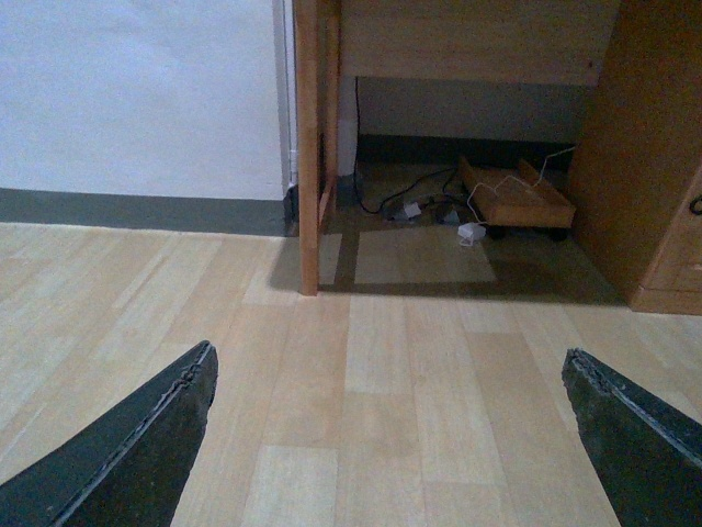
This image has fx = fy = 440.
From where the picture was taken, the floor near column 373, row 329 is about 0.917 meters away.
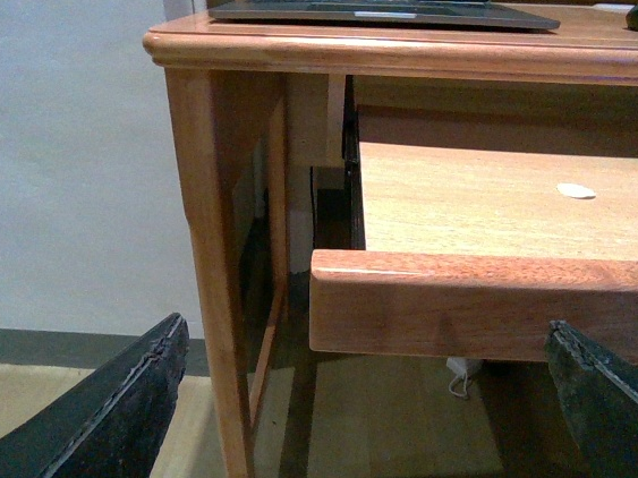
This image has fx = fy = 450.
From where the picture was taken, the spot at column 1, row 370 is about 0.962 meters away.
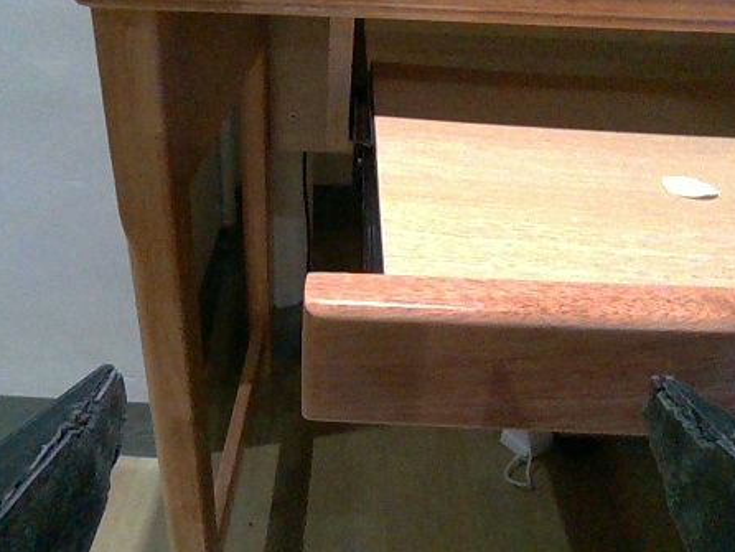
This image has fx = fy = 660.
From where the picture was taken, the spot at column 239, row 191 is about 1.005 meters away.
